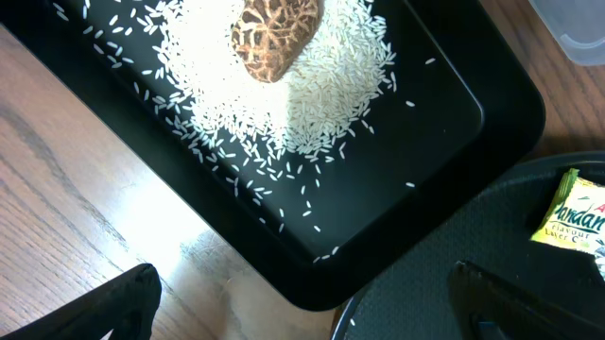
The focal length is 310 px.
To be in line with the small yellow wrapper, the fingertips should slide 19 cm to the right.
Depth-wise, along the approach, the small yellow wrapper lies in front of the fingers by 11 cm.
Measured left/right from the fingertips, the shallow black tray seen at 446,143 sits 10 cm to the right.
Along where the gripper points, the separation between its tips and the shallow black tray seen at 446,143 is 13 cm.
